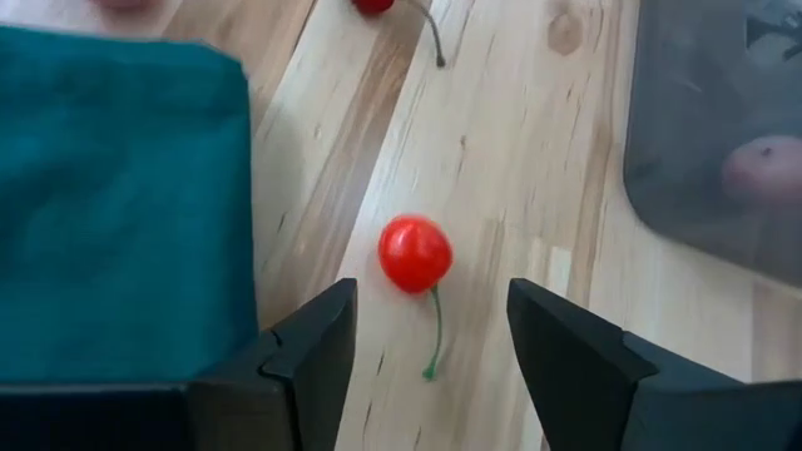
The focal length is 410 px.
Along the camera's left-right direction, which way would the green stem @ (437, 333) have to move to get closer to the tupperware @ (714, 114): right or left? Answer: right
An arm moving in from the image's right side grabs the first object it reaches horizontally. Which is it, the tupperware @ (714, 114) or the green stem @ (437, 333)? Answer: the tupperware
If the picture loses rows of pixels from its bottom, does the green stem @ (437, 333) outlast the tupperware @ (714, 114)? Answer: no
